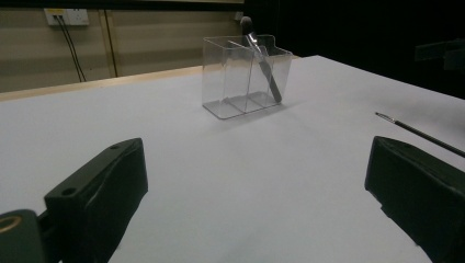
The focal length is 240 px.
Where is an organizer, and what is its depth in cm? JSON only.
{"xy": [245, 73], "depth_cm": 32.1}
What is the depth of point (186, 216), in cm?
19.9
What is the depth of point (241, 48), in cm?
29.7
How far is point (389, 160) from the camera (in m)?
0.08
